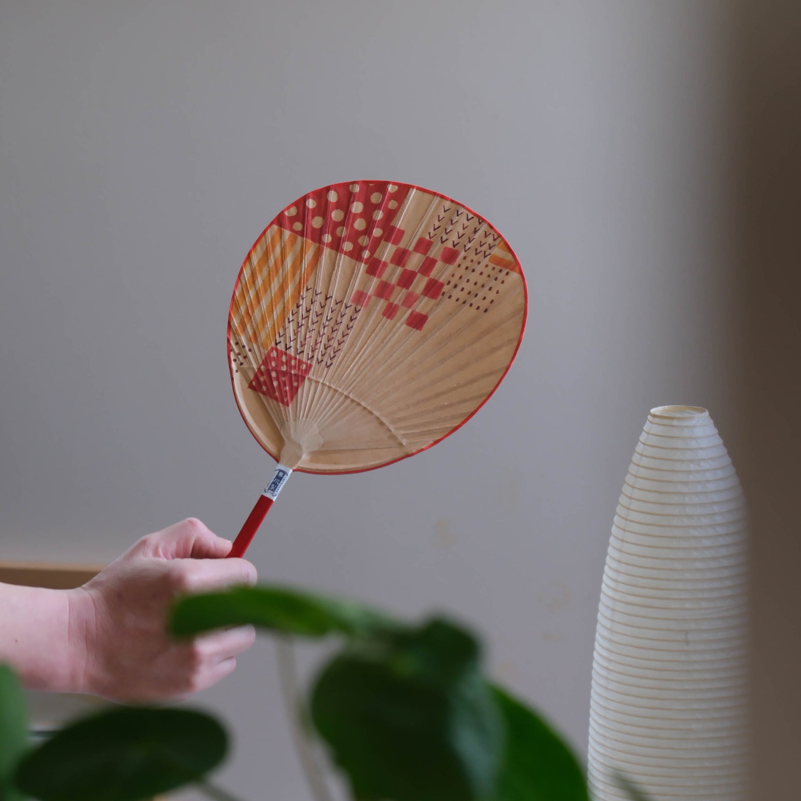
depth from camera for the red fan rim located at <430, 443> ~96.4cm.
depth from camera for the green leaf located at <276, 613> ~50.4cm.
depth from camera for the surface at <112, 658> ~95.9cm.
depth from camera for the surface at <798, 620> ~125.8cm.
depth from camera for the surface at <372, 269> ~98.3cm.
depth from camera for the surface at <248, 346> ~99.5cm.
